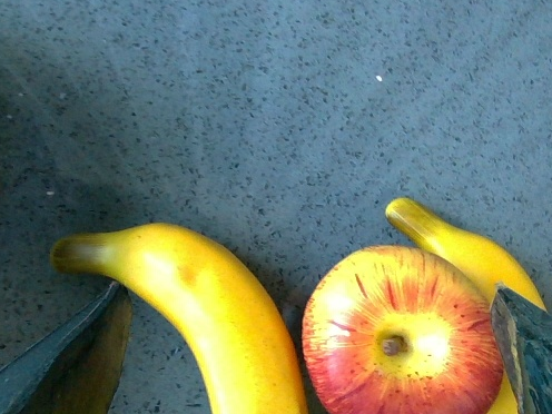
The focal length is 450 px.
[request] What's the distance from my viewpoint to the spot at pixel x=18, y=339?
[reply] 0.194 m
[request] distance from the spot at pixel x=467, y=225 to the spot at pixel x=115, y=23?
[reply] 0.218 m
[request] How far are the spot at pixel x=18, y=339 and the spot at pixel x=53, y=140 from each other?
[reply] 0.096 m
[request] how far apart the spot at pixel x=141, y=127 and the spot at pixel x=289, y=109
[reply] 0.078 m
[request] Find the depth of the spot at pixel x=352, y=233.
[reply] 0.226 m
